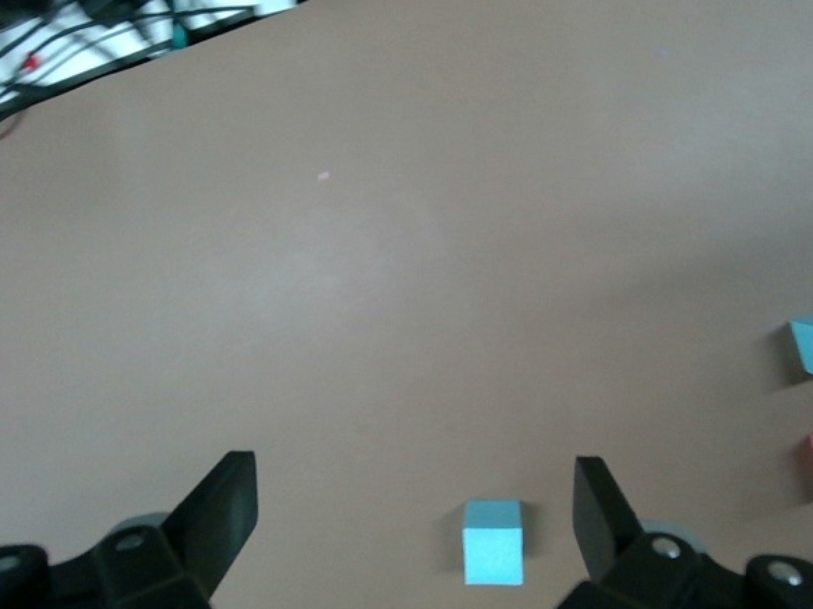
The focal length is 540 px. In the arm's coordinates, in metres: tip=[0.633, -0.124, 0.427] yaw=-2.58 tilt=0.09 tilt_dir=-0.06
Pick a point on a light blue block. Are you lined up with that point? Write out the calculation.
Light blue block: pixel (491, 533)
Where the gripper would land: (471, 323)
Error right in the image ~ 0.019 m
Error up in the image ~ -0.210 m
Image right, in the arm's axes = (cos(yaw), sin(yaw)) = (cos(-2.58), sin(-2.58)) = (-0.846, -0.533)
Image up, in the arm's axes = (-sin(yaw), cos(yaw)) = (0.533, -0.846)
Move = error right * image right + error up * image up = 0.019 * (-0.846, -0.533) + (-0.210) * (0.533, -0.846) = (-0.128, 0.168) m
New position = tip + move = (0.633, -0.124) + (-0.128, 0.168) = (0.505, 0.044) m
Length of the move = sqrt((-0.128)**2 + 0.168**2) = 0.211 m
Lined up (within 0.02 m)? 0.211 >= 0.02, so no
